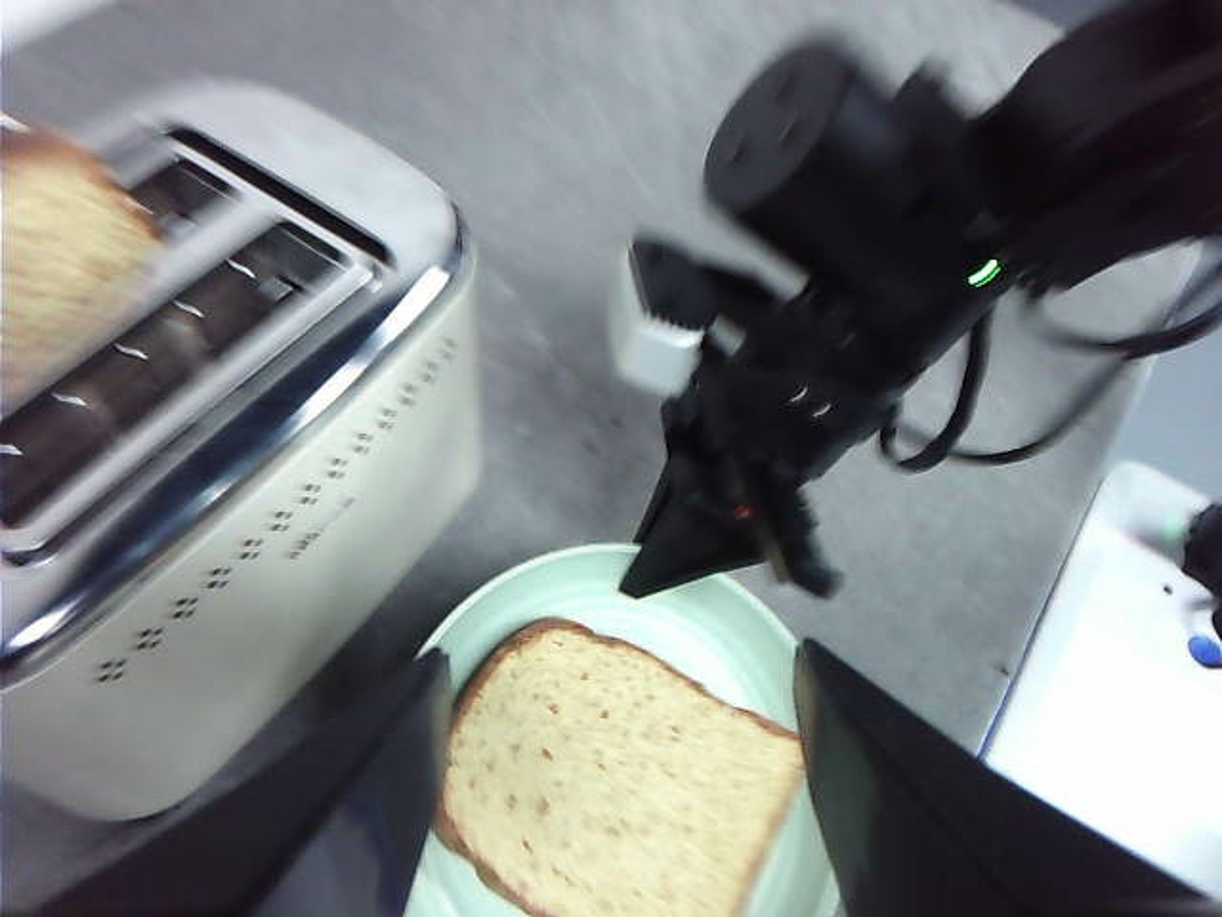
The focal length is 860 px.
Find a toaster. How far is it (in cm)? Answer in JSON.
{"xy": [235, 476], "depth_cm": 27.0}
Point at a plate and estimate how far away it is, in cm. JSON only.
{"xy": [711, 629], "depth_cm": 39.8}
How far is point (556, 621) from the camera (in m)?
0.363
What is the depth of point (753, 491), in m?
0.319
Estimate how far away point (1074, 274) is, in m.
0.256
